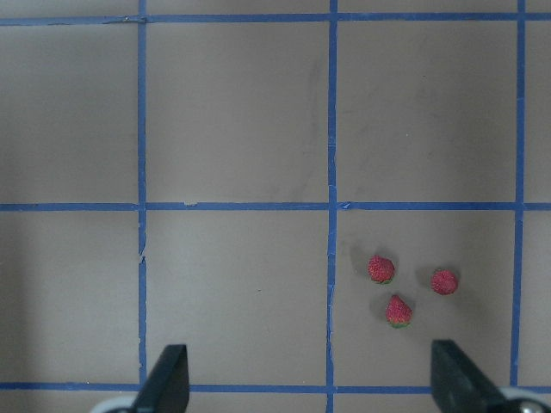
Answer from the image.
Input: Does the end effector need a leftward or rightward shift to align with the strawberry at pixel (399,311)? Tell me briefly.
Output: Pretty sure it's right.
Input: how far do the fingers have to go forward to get to the strawberry at pixel (399,311)
[millimeters] Tell me briefly.
Output: Roughly 320 millimetres ahead of the tips.
